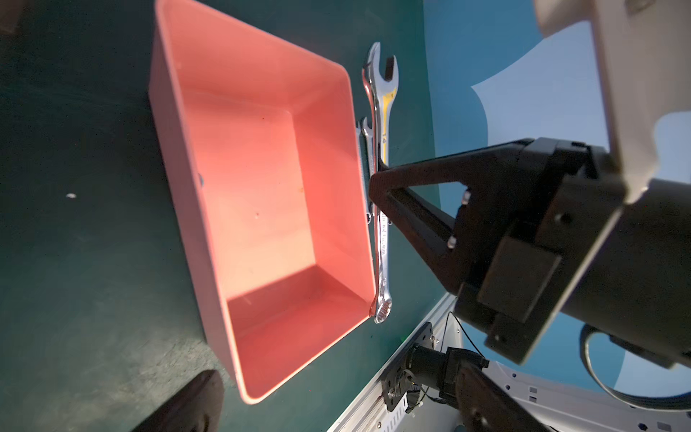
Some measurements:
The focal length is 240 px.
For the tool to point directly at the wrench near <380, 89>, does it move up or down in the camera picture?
up
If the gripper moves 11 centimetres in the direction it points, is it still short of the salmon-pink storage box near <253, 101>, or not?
Yes.
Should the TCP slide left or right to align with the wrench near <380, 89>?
right
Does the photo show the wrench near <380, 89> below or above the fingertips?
Above.
